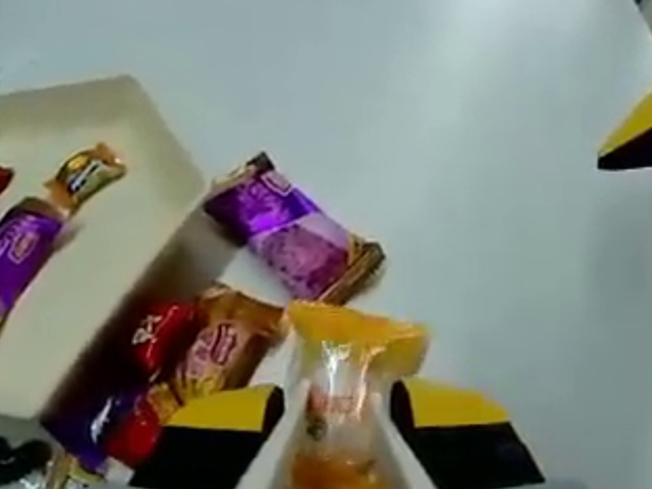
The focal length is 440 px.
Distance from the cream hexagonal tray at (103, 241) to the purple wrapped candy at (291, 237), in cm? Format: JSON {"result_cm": 9.1}
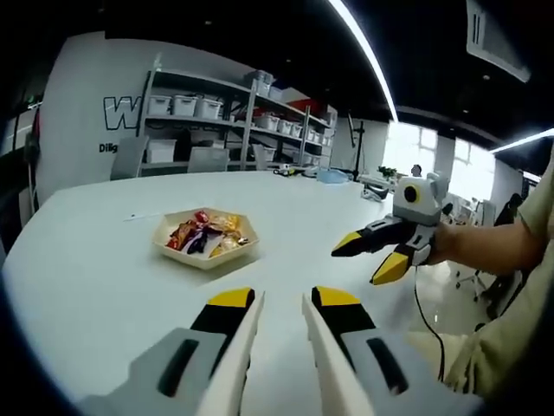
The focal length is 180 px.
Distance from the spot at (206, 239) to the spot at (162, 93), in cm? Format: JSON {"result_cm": 263.7}
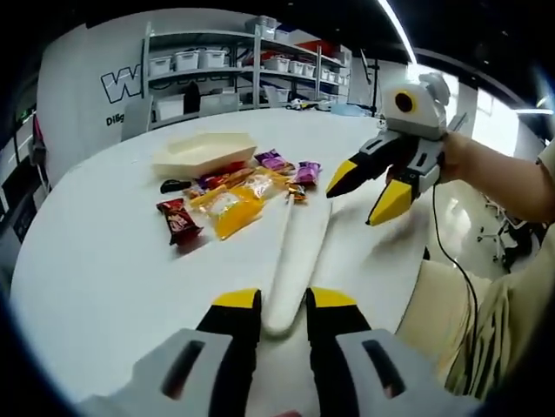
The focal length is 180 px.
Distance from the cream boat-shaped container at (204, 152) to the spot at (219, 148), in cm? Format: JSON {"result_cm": 3.6}
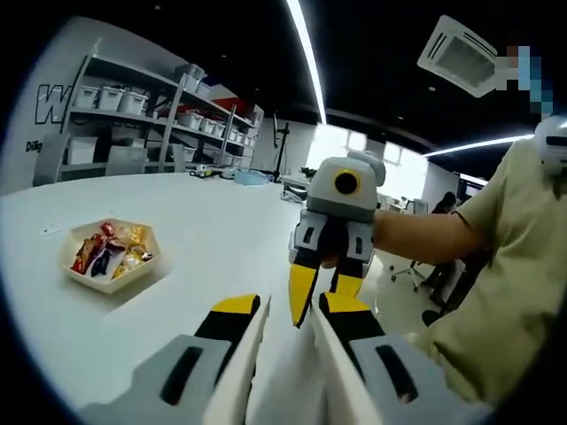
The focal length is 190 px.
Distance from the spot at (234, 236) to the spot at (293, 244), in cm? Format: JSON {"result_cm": 31.4}
